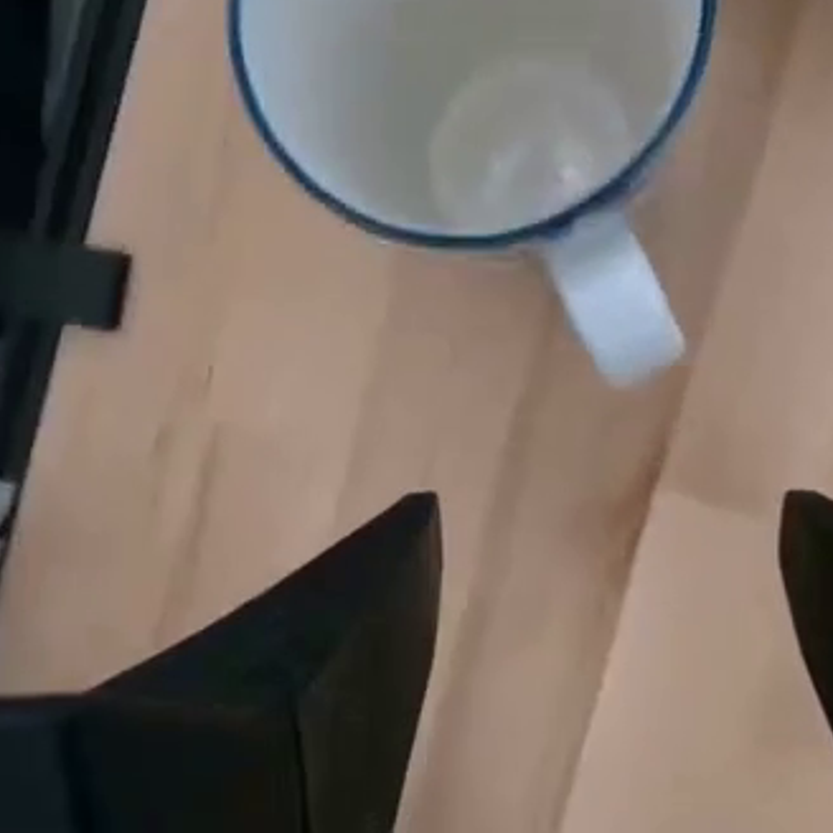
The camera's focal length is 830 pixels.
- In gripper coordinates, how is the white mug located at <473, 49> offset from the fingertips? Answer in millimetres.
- 30 mm left / 61 mm up / 152 mm forward.
